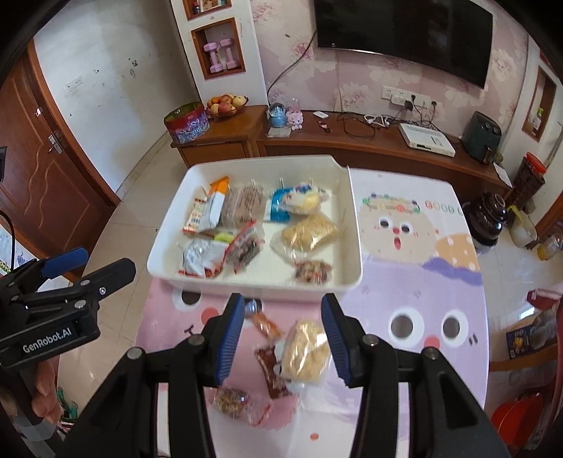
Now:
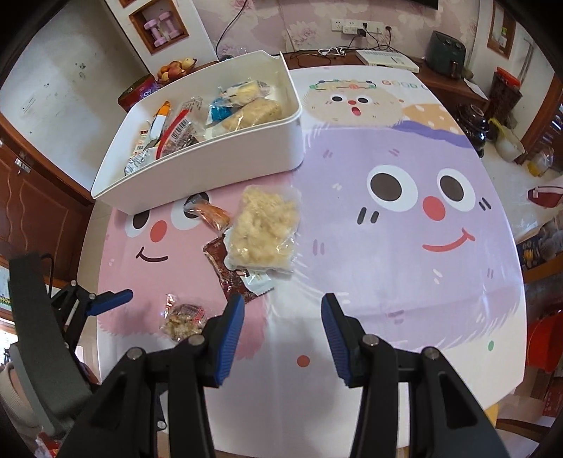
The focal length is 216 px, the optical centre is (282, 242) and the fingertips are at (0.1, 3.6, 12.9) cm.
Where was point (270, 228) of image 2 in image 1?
[313, 355]
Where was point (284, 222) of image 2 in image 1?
[324, 351]
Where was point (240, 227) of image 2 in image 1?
[291, 351]
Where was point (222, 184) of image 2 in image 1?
[276, 299]
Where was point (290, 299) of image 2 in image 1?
[314, 398]
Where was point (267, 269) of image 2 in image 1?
[305, 382]
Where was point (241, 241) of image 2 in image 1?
[291, 361]
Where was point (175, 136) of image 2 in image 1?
[239, 241]
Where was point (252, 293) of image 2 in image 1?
[289, 391]
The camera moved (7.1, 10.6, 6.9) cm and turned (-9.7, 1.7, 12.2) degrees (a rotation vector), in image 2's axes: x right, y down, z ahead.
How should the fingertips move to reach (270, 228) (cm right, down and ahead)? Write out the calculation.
In image 1: (313, 355)
Lens distortion: too large to triangulate
Depth by eye ≈ 19.8 cm
Right of the camera = (x − centre x) × depth ÷ focal length = (270 − 282) × 19.8 ÷ 216 = -1.1 cm
Down from the camera = (y − centre y) × depth ÷ focal length = (228 − 242) × 19.8 ÷ 216 = -1.3 cm
Offset = (right, down, depth) − fingertips = (-1.1, -1.3, 19.8) − (0.1, 3.6, 12.9) = (-1.2, -4.9, 6.9) cm
Would closing now pinch that exact spot? no
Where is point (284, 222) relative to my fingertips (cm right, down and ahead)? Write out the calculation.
In image 1: (324, 351)
Lens distortion: too large to triangulate
Depth by eye ≈ 19.8 cm
Right of the camera = (x − centre x) × depth ÷ focal length = (284 − 282) × 19.8 ÷ 216 = 0.2 cm
Down from the camera = (y − centre y) × depth ÷ focal length = (222 − 242) × 19.8 ÷ 216 = -1.8 cm
Offset = (right, down, depth) − fingertips = (0.2, -1.8, 19.8) − (0.1, 3.6, 12.9) = (0.1, -5.4, 6.9) cm
Would closing now pinch that exact spot? no
